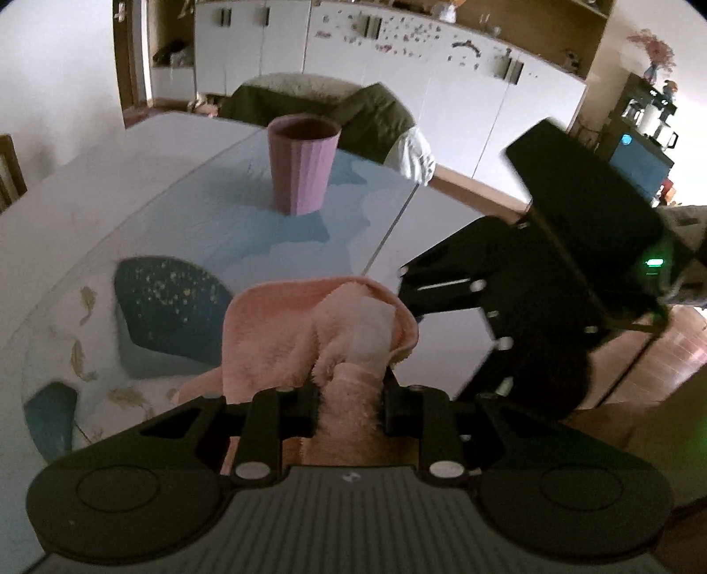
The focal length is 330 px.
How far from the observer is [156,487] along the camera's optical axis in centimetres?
4.7

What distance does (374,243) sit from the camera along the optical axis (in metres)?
0.38

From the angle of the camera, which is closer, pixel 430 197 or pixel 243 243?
pixel 243 243

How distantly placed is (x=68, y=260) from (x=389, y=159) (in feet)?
1.99

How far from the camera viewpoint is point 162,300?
0.28 metres

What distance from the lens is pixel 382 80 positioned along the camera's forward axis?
1686mm

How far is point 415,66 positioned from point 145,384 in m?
1.99

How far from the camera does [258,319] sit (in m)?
0.17

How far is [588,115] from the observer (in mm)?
1471

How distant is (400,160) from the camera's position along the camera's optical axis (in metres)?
0.65

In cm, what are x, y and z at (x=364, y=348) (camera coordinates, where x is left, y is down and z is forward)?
(-0.5, 2.2, 13.2)

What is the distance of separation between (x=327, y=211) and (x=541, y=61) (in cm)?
177.6

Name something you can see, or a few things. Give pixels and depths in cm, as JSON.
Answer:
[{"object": "pink ribbed cup", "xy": [303, 170], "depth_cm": 33.0}, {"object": "bunched pink towel", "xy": [309, 336], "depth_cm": 15.4}, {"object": "patterned table", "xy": [89, 221], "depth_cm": 33.2}]

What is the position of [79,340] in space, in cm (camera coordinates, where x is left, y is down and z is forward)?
(26.0, 4.5, 23.6)

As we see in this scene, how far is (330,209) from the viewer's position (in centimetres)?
40.5

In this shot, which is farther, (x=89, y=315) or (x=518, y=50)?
(x=518, y=50)

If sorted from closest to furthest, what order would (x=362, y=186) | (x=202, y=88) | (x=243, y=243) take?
(x=243, y=243), (x=362, y=186), (x=202, y=88)

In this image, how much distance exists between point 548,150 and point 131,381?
0.32m
